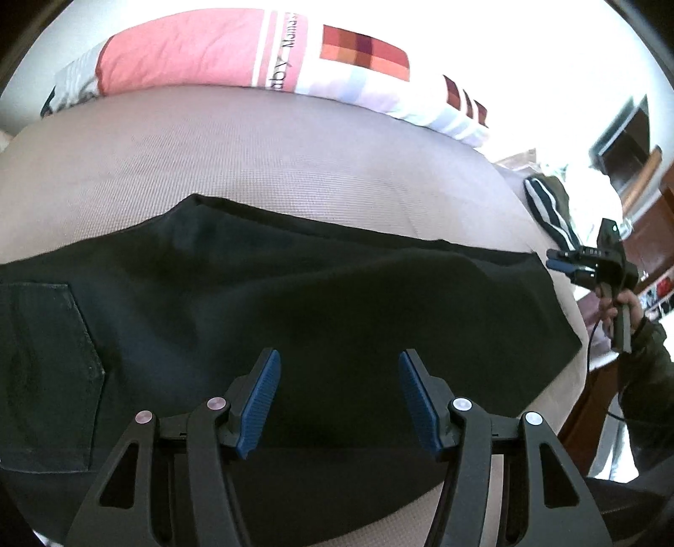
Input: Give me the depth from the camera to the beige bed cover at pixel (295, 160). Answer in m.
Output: 0.263 m
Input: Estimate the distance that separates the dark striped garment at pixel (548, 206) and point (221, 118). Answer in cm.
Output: 89.7 cm
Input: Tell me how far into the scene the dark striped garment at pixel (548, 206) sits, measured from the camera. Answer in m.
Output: 0.611 m
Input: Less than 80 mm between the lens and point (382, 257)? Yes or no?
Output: No
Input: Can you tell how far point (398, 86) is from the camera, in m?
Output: 0.372 m
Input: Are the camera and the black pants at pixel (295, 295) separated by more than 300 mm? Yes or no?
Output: No
